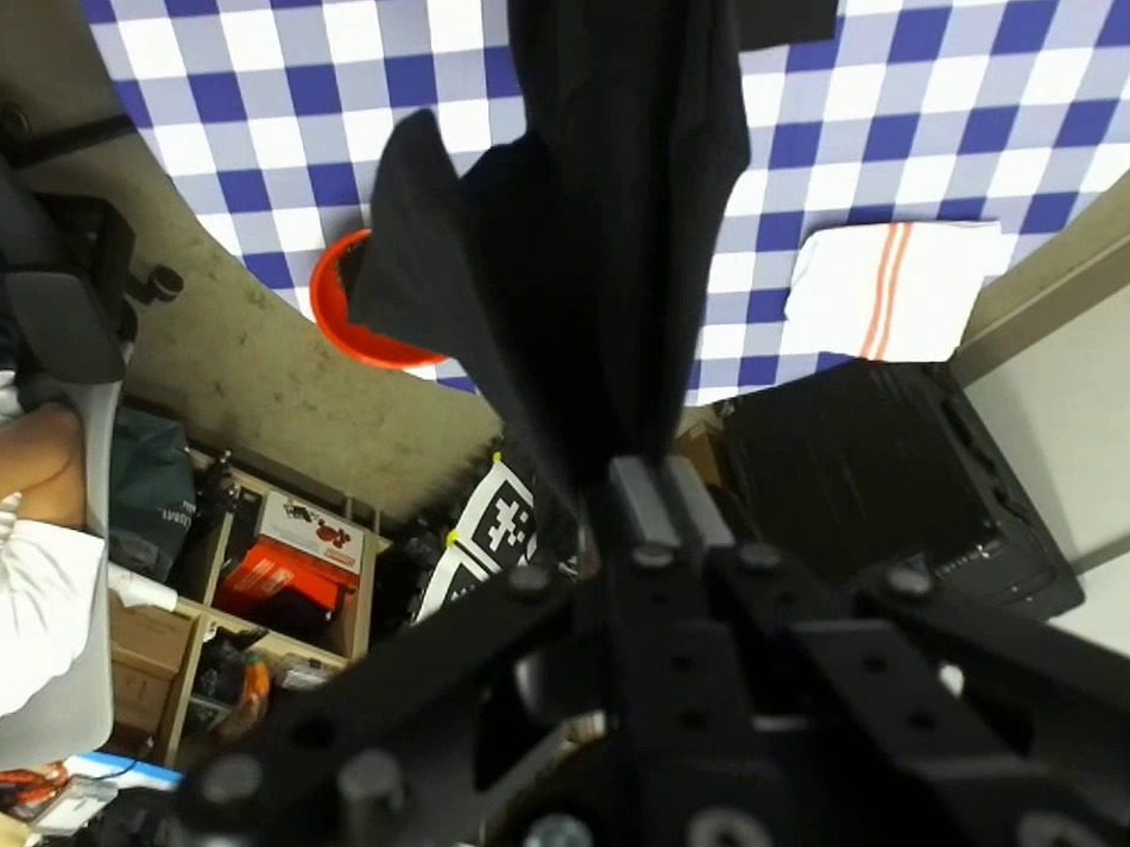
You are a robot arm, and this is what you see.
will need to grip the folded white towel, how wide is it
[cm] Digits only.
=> 19.4
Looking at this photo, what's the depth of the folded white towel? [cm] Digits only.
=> 88.4
